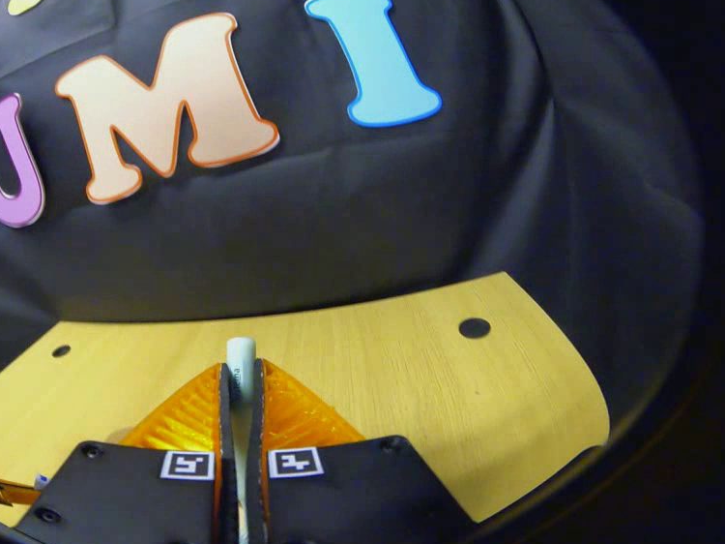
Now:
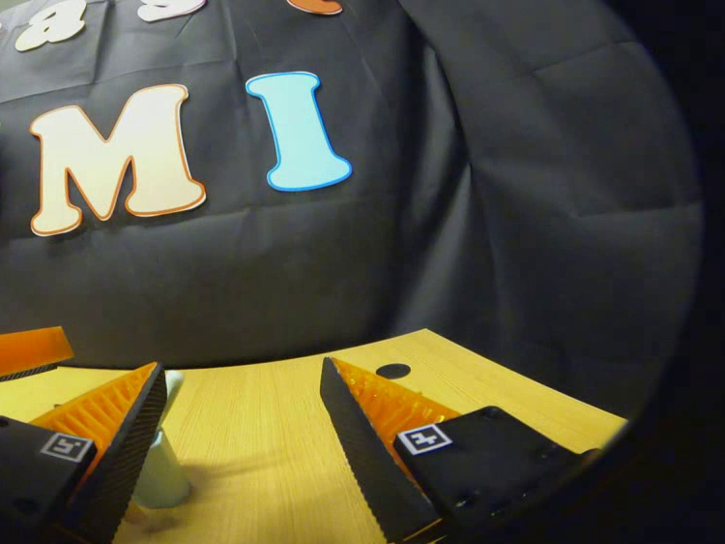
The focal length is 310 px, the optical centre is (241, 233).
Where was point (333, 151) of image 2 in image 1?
[419, 80]
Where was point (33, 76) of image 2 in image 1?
[41, 36]
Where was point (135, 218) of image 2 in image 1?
[203, 169]
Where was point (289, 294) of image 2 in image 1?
[377, 238]
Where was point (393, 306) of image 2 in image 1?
[477, 243]
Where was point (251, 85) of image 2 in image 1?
[312, 7]
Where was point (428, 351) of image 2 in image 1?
[505, 304]
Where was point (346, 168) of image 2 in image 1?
[435, 100]
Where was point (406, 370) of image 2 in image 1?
[486, 327]
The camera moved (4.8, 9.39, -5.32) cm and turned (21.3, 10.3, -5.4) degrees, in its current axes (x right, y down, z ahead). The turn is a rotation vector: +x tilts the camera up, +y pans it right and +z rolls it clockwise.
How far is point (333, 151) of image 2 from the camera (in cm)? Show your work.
In image 1: (419, 80)
Lens distortion: too large to triangulate
Depth ≈ 58.6 cm
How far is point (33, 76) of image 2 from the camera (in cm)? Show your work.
In image 1: (41, 36)
Lens distortion: too large to triangulate
Depth ≈ 56.8 cm
